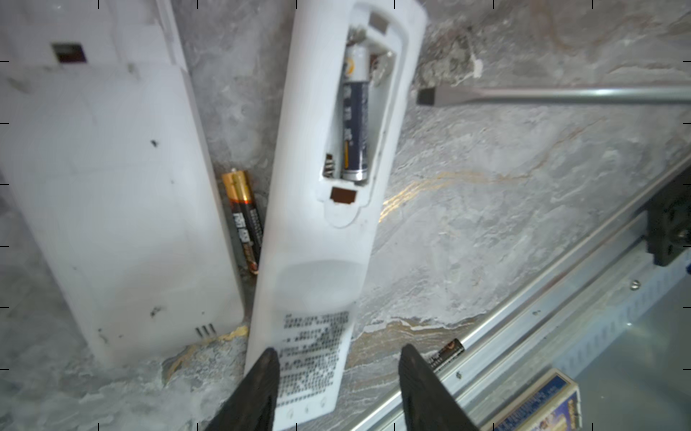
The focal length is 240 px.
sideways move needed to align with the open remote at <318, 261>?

7 millimetres to the left

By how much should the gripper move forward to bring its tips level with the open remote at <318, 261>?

about 18 millimetres

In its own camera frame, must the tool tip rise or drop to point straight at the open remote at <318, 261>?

up

